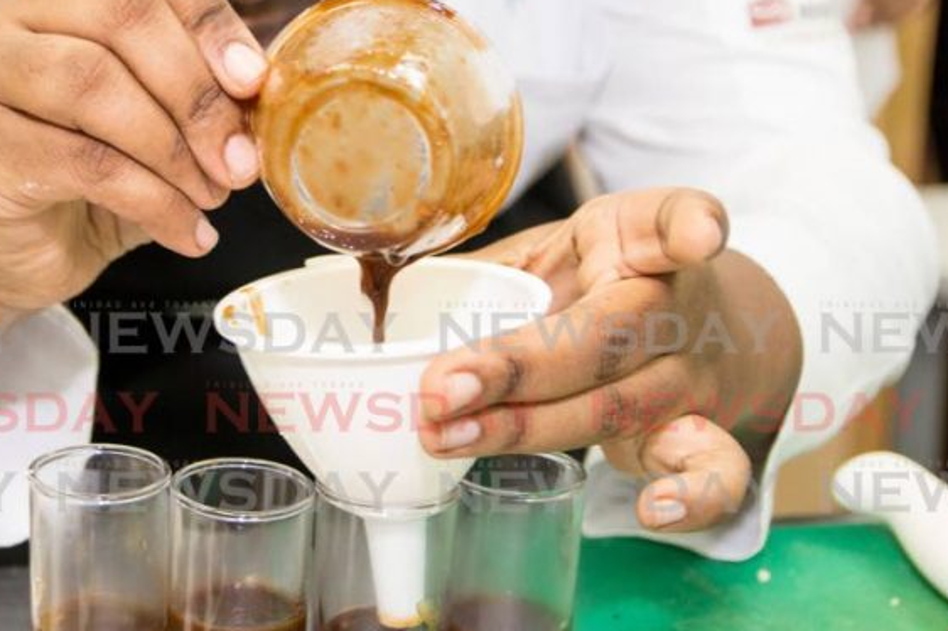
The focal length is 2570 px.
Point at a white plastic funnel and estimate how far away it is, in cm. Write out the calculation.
Pixel: (370, 387)
Edges: (353, 258), (383, 621)
Size in pixels = √((383 − 353)² + (621 − 258)²) = 364 px
True size ≈ 10.1 cm
Depth = focal length × true size ÷ size in pixels = 2570 × 10.1 ÷ 364 = 71.3 cm
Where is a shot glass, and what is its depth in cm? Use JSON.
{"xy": [98, 621], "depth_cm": 73.1}
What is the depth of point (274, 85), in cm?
71.0
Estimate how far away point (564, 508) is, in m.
0.735
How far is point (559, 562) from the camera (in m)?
0.740
